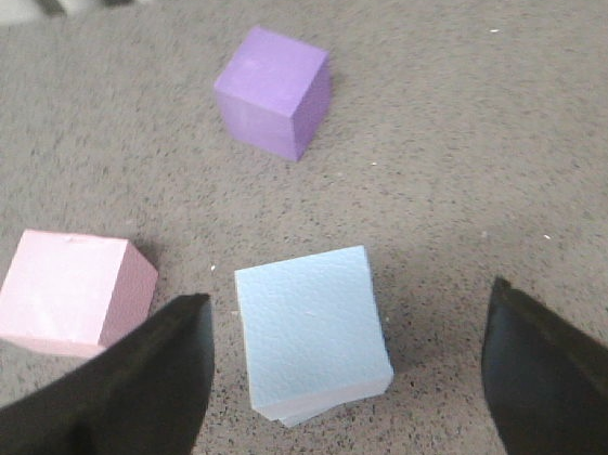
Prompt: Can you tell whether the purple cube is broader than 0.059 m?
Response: yes

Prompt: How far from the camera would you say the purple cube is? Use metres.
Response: It's roughly 0.355 m from the lens.

